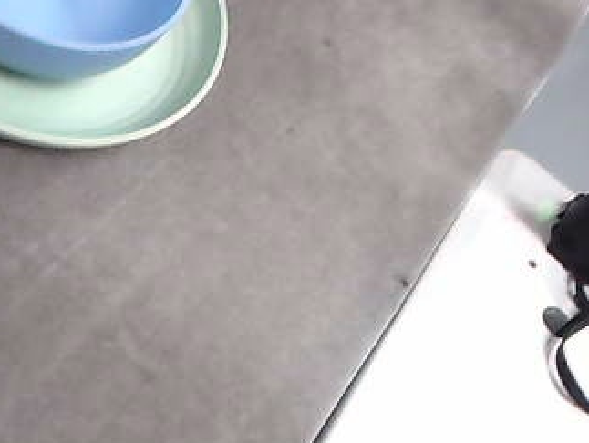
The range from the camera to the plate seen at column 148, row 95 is 0.433 metres.
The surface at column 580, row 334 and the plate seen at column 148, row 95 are 0.288 metres apart.
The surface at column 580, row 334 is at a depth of 0.510 metres.
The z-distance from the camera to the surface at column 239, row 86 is 0.478 metres.
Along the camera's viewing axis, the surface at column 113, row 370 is 0.357 metres out.
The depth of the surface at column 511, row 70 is 0.611 metres.
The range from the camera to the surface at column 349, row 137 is 0.501 metres.
